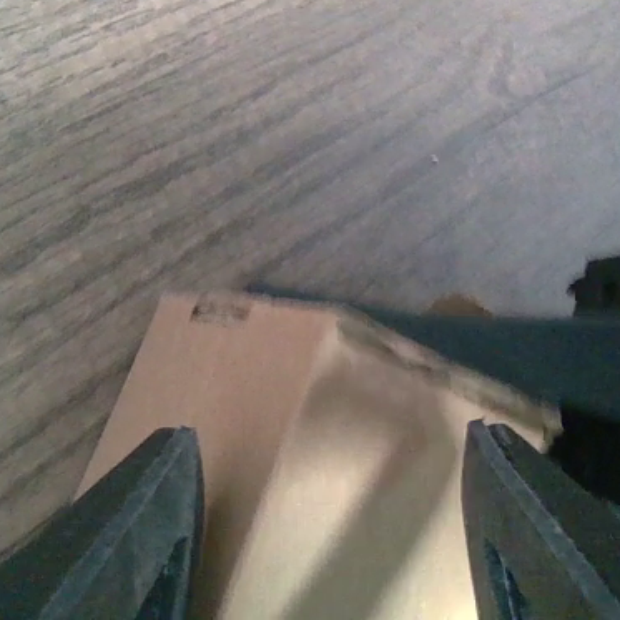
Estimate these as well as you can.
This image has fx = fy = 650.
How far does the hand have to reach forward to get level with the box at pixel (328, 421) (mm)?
7 millimeters
